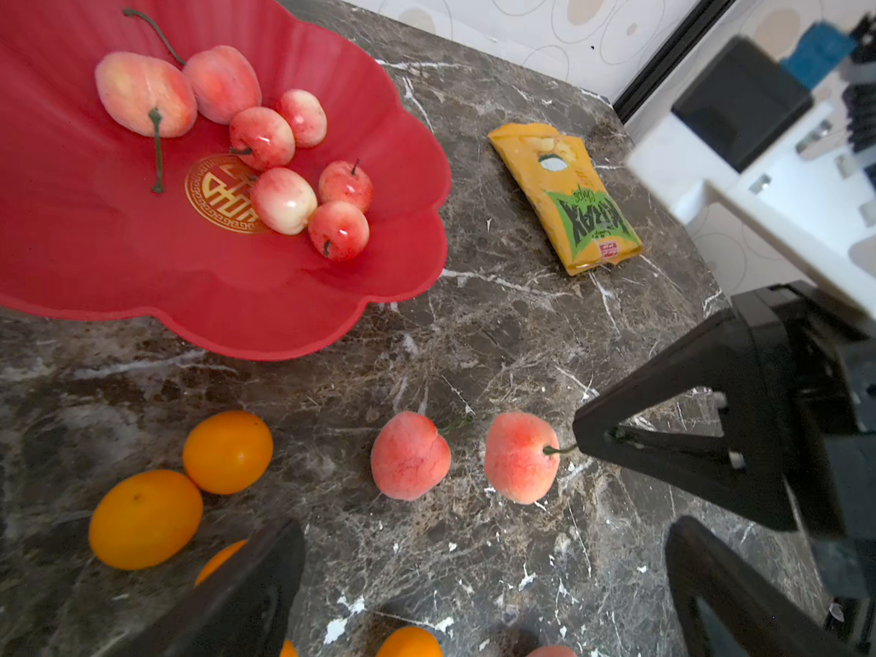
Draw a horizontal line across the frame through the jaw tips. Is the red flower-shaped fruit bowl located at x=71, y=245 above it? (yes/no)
yes

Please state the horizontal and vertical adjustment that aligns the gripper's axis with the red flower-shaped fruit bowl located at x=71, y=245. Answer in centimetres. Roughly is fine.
18 cm left; 4 cm up

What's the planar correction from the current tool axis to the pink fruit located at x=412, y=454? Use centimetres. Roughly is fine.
4 cm left; 5 cm down

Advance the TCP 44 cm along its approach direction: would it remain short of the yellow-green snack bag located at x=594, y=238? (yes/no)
no

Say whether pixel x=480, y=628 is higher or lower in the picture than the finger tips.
lower

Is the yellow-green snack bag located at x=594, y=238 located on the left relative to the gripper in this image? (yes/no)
no

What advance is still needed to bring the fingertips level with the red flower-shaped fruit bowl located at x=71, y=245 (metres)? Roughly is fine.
about 0.10 m

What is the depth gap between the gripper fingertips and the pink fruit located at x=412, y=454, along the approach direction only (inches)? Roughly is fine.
about 3 in

